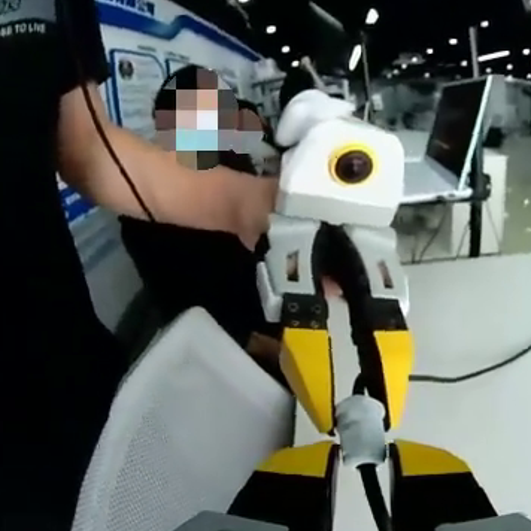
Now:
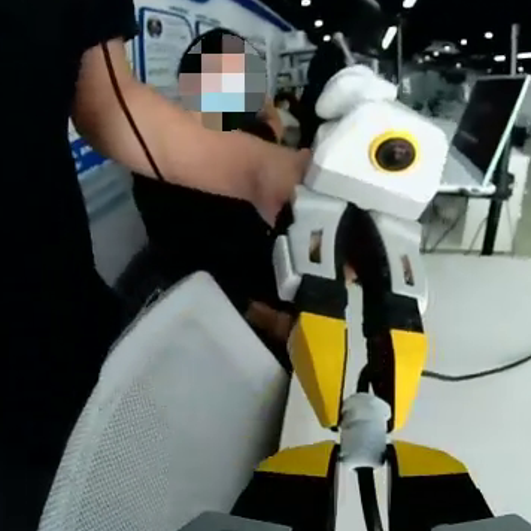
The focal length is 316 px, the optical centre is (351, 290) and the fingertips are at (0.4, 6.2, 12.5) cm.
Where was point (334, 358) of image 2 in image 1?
[322, 366]
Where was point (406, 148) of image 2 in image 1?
[363, 159]
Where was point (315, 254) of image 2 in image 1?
[293, 273]
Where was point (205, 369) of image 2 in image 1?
[210, 400]
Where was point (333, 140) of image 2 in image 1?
[295, 164]
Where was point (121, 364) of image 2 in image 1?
[129, 402]
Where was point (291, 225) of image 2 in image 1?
[268, 251]
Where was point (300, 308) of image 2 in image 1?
[284, 325]
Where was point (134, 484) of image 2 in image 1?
[156, 515]
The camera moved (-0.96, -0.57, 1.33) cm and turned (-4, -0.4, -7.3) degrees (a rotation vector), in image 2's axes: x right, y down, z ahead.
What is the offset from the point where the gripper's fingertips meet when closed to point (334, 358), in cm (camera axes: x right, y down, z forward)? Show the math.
Match in image 1: (322, 366)
Lens distortion: small
Corrected for the turn = (322, 366) rotated by (4, 0.4, 7.3) degrees = (317, 339)
Disparity in y = 339 - 358 = -19 px
Pixels from centre = 339 - 290 = 49 px
Depth = (focal length · move down - pixels from centre · move ahead) / disparity = (316 · (-0.57) - 49 · 1.33) / (-19) = (-180.12 - 65.17) / (-19) = -245.29 / (-19) = 12.9 cm
Right of the camera = (x - centre x) · depth / focal length = (334 - 351) · 12.9 / 316 = -0.7 cm
Down from the camera = (y - centre y) · depth / focal length = (358 - 290) · 12.9 / 316 = 2.8 cm
From the fingertips = (right, down, depth) - fingertips = (-0.7, 2.8, 12.9) - (0.4, 6.2, 12.5) = (-1.1, -3.4, 0.4) cm
Between the fingers? no
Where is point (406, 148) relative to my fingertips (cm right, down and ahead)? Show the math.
Match in image 1: (363, 159)
Lens distortion: too large to triangulate
Depth ≈ 14.7 cm
Right of the camera ≈ 2.8 cm
Down from the camera ≈ -7.2 cm
From the fingertips = (right, down, depth) - fingertips = (2.8, -7.2, 14.7) - (0.4, 6.2, 12.5) = (2.4, -13.4, 2.2) cm
Between the fingers? no
